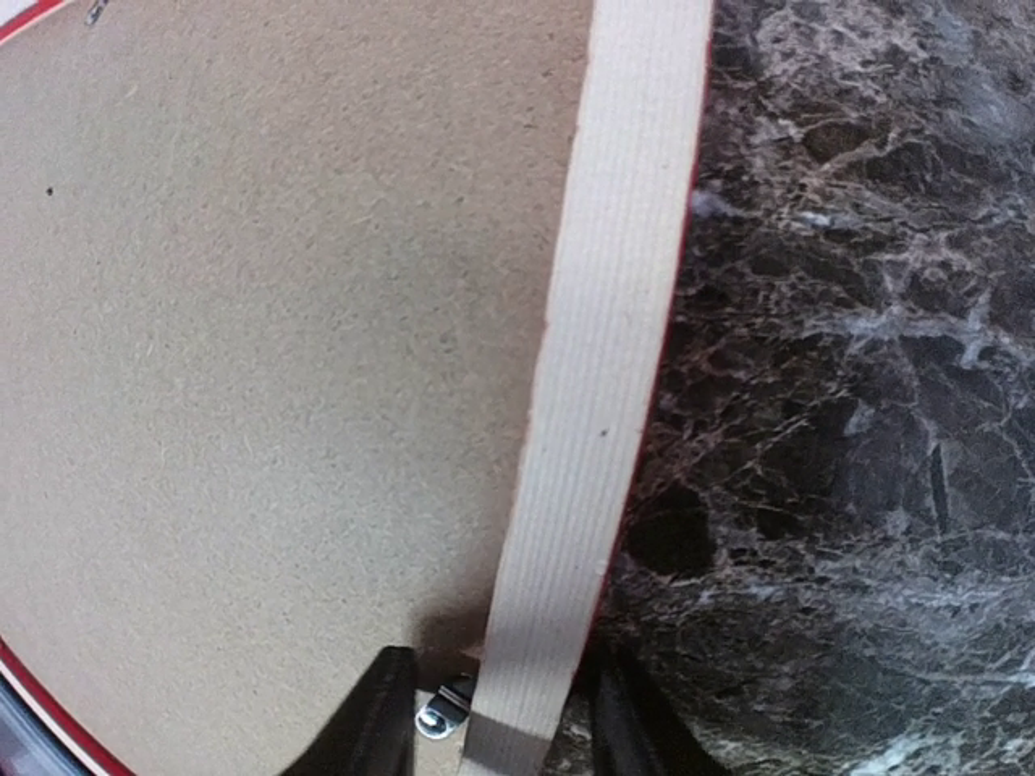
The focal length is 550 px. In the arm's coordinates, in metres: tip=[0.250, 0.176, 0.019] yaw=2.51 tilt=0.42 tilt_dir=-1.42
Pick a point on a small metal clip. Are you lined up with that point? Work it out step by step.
Small metal clip: pixel (447, 710)
Where the gripper would land: (504, 670)
Offset right in the picture ~ -0.012 m
Offset up in the picture ~ -0.012 m
Picture right, in the arm's axes = (cos(yaw), sin(yaw)) = (cos(2.51), sin(2.51)) = (-0.807, 0.590)
Picture up, in the arm's axes = (-sin(yaw), cos(yaw)) = (-0.590, -0.807)
Move = offset right * picture right + offset up * picture up = -0.012 * (-0.807, 0.590) + (-0.012) * (-0.590, -0.807) = (0.017, 0.003) m
Goal = tip + move = (0.250, 0.176) + (0.017, 0.003) = (0.267, 0.179) m
Distance to move = sqrt(0.017**2 + 0.003**2) = 0.017 m
Lined up (within 0.02 m)? 0.017 < 0.02, so yes
